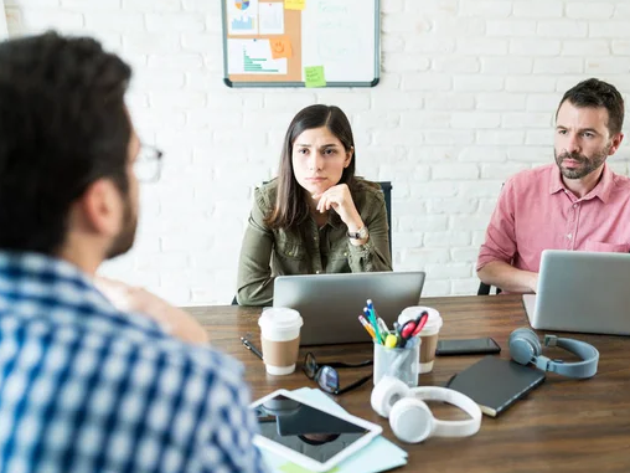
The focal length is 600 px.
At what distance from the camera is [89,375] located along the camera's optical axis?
475 mm

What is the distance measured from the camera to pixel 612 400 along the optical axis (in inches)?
41.2

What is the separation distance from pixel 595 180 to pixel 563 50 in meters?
0.87

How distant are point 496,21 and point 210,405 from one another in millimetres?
2378

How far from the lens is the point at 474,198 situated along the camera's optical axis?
264cm

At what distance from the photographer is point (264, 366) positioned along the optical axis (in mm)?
1181

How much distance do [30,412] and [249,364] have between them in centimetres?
74

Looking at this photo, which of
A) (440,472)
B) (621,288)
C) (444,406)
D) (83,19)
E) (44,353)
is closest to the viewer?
(44,353)

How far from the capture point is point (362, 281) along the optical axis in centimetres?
121

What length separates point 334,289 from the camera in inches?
47.6

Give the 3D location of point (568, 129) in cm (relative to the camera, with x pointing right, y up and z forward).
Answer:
(81, 34, 189)

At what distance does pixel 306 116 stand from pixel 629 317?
1009 mm

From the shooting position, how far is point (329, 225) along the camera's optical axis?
1.82 meters

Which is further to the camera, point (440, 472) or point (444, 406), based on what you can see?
point (444, 406)

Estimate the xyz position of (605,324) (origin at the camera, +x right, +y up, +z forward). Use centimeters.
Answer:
(64, -19, 130)

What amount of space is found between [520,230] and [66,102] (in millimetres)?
1706

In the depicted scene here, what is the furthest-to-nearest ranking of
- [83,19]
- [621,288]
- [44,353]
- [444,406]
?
[83,19] → [621,288] → [444,406] → [44,353]

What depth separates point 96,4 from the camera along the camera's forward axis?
7.66ft

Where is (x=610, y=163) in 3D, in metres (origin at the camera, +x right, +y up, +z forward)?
(1.33, 0.33, 2.63)

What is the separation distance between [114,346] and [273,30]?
6.91 feet

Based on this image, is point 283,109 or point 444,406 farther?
point 283,109

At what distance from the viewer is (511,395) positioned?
41.1 inches
